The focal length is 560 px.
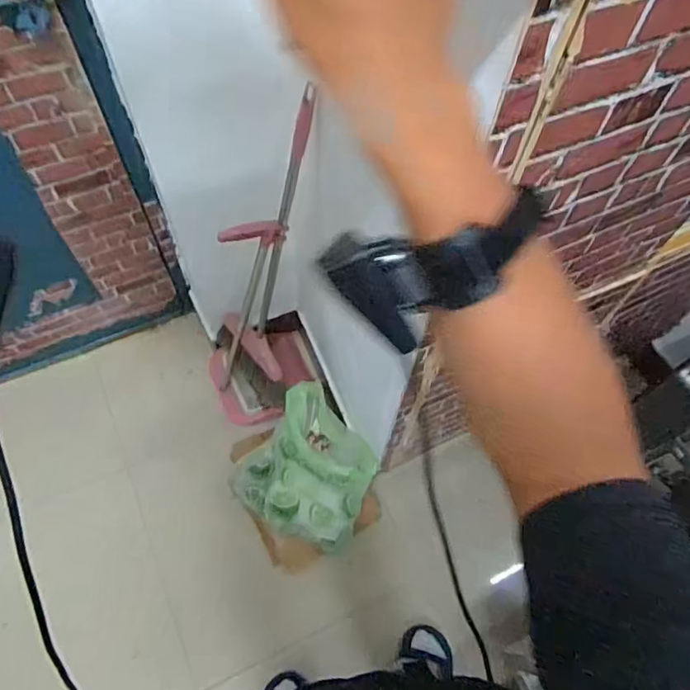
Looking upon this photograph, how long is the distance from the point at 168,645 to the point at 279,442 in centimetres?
57.4

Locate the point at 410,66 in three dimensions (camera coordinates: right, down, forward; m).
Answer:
(0.027, -0.113, 0.228)

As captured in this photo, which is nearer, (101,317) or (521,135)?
(521,135)

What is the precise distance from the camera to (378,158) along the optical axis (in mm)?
251

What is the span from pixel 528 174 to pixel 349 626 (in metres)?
1.194

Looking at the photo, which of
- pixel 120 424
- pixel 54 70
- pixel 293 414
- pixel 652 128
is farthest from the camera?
pixel 120 424

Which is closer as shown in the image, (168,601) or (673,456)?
(673,456)

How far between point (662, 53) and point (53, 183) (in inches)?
43.11

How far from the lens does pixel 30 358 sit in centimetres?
154.3

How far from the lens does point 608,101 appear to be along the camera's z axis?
1.572ft

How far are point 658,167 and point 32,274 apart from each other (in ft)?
4.266

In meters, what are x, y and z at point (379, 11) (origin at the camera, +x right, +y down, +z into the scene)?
(0.013, -0.129, 0.217)

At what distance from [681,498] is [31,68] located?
137.8 cm

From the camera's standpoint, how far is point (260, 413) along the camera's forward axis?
4.943 ft

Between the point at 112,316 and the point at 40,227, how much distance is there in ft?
1.188

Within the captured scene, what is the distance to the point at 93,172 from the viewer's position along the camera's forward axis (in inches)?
45.96

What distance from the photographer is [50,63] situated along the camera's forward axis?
37.35 inches

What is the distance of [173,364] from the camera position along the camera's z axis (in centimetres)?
176.0

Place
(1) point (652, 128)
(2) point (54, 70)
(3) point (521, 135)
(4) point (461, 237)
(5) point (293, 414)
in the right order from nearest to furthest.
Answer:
(4) point (461, 237) → (3) point (521, 135) → (1) point (652, 128) → (2) point (54, 70) → (5) point (293, 414)

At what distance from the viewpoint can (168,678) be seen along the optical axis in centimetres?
134.2

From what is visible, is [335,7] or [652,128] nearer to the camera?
[335,7]

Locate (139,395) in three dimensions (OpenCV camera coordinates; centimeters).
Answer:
(-63.9, 15.8, 175.0)

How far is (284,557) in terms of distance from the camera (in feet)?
4.448
